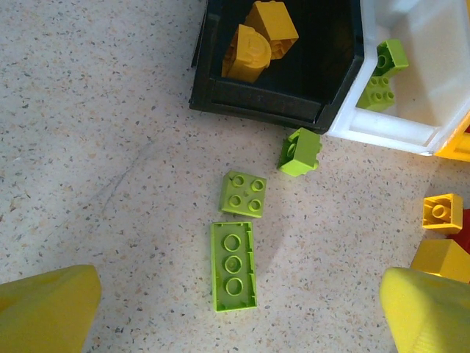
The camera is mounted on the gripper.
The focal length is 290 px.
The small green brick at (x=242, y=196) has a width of 34 millimeters.
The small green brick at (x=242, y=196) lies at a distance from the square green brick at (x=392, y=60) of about 216 millimeters.
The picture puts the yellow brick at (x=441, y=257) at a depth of 254 millimeters.
